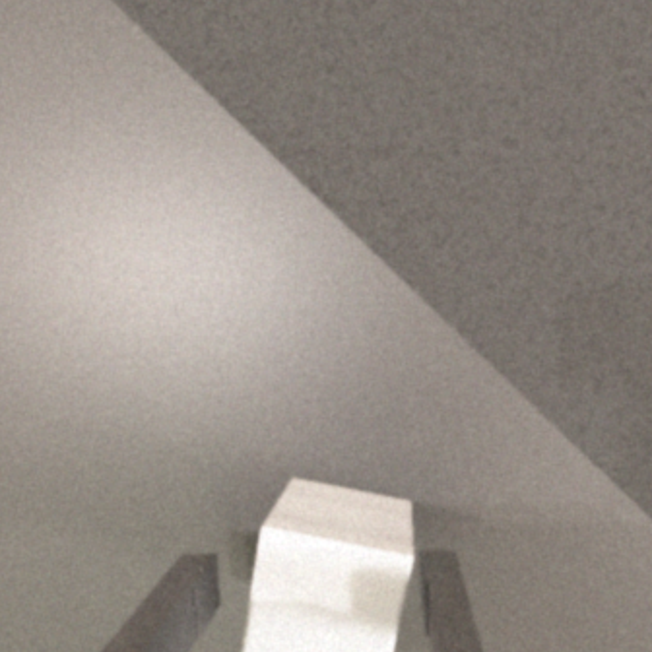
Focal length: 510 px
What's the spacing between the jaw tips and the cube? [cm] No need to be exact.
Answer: 2
